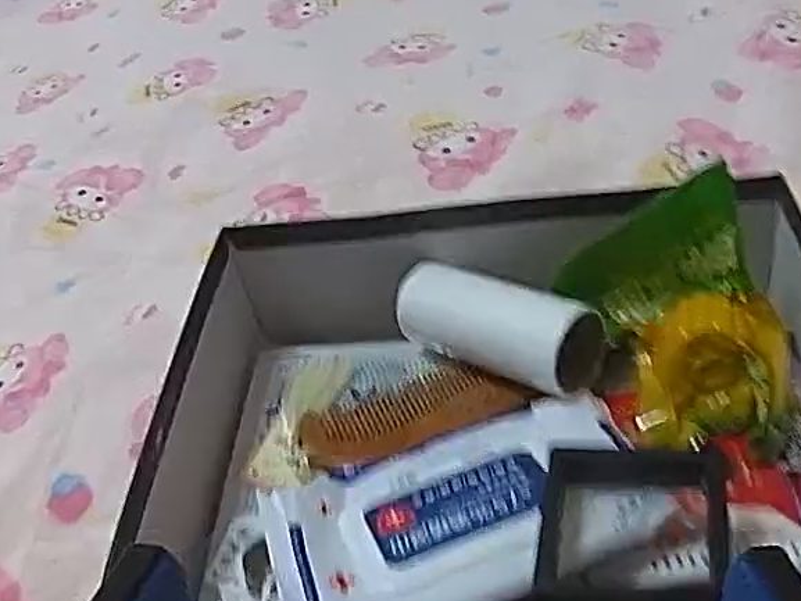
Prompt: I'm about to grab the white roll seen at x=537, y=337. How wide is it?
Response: 42mm, roughly.

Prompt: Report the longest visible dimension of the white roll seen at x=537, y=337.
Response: Estimated 107mm.

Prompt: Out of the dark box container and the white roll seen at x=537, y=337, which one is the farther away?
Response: My answer is the dark box container.

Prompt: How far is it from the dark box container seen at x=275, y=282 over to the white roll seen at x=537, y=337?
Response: 156mm

